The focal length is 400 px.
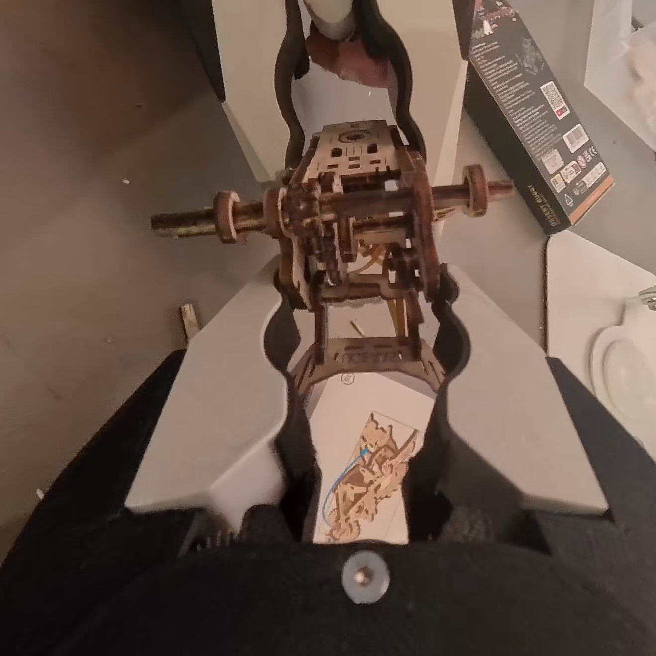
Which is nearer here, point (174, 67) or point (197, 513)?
point (197, 513)

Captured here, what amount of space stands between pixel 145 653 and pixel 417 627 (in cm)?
2.9

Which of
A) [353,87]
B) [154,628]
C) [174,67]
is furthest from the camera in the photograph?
[353,87]

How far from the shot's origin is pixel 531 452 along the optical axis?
0.067m

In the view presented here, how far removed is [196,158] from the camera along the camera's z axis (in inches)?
8.25

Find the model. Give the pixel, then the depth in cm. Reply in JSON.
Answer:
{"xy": [352, 225], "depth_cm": 10.9}

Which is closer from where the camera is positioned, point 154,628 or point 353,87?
point 154,628

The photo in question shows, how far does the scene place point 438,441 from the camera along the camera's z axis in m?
0.075

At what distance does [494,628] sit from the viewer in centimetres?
4.6

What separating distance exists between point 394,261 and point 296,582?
0.279 ft

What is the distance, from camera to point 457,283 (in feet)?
0.367

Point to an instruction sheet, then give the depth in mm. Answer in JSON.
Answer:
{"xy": [362, 489], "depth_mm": 198}

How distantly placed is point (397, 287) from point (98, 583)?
0.293 ft

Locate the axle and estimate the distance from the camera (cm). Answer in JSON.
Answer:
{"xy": [202, 220], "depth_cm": 11.0}

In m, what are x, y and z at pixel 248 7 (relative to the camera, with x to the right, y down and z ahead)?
(-0.025, -0.106, 0.127)

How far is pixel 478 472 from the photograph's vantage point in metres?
0.067

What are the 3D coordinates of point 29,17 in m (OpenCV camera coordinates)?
(-0.136, -0.145, 0.192)

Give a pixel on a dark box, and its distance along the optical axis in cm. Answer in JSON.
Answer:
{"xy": [538, 132], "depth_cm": 28.4}

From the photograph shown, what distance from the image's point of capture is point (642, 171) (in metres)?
0.384

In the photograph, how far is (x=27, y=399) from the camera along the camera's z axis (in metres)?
0.169

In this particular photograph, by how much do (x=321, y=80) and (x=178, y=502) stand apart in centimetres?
26.2
